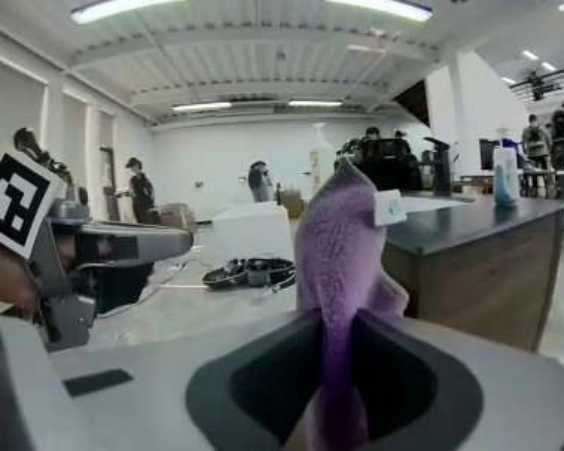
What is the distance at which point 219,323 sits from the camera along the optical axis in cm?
150.5

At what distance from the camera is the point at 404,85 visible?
3.448 meters

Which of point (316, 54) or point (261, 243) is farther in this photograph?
point (316, 54)

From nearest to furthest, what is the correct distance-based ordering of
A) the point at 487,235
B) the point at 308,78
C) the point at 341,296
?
the point at 341,296 < the point at 487,235 < the point at 308,78

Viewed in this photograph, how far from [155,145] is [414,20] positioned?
19.540ft

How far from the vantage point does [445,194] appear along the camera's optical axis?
627 mm

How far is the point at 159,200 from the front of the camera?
18.331 feet

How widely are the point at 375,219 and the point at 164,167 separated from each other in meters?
6.259

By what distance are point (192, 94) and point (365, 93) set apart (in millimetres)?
3640

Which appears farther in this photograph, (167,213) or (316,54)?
(167,213)

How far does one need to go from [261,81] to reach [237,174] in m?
2.325

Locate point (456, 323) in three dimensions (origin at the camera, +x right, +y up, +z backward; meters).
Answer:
(0.251, -0.159, -0.264)

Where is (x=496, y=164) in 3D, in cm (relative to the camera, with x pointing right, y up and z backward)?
(44.0, 12.0, -32.2)

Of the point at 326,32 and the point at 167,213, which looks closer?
the point at 326,32

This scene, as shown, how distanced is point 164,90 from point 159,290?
154.56 inches

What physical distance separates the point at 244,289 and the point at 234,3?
2.981 meters

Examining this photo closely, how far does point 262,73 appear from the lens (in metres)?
3.725

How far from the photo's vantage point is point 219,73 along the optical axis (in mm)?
3619

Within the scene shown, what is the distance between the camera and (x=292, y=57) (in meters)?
3.144

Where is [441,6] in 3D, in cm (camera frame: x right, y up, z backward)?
(174.0, 263.1, -148.9)

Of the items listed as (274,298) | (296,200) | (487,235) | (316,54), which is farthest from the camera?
(296,200)

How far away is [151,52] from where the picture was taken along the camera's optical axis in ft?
8.831

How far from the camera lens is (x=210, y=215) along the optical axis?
225.50 inches
